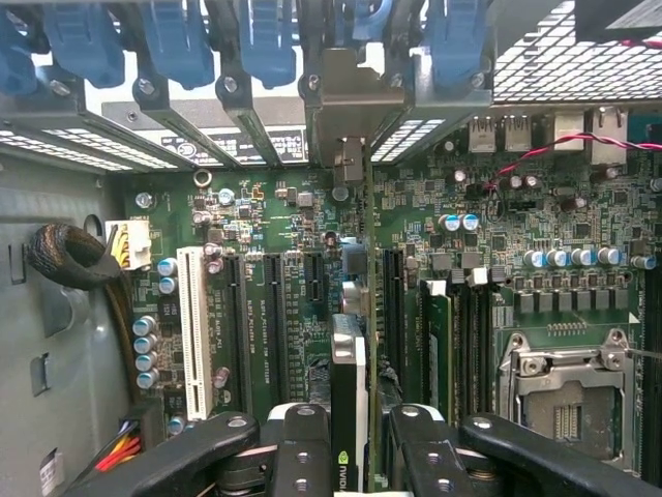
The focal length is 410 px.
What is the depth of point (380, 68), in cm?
10.2
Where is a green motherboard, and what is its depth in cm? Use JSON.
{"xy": [538, 208], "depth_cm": 21.4}
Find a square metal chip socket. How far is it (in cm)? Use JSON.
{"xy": [564, 393], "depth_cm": 21.9}
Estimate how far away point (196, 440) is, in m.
0.089
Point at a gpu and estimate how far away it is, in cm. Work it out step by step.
Position in the image: (350, 413)
Edge pixels: (331, 402), (367, 402)
Size in pixels = 367 - 331 = 36 px
Actual size ≈ 1.1 cm
Depth = focal length × actual size / size in pixels = 410 × 1.1 / 36 = 12.5 cm
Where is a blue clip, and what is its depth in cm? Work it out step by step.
Position in the image: (175, 41)
Edge pixels: (150, 50), (206, 36)
Size in pixels = √((206 - 150)² + (50 - 36)²) = 58 px
Actual size ≈ 1.2 cm
Depth = focal length × actual size / size in pixels = 410 × 1.2 / 58 = 8.5 cm
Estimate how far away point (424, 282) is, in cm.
21.1
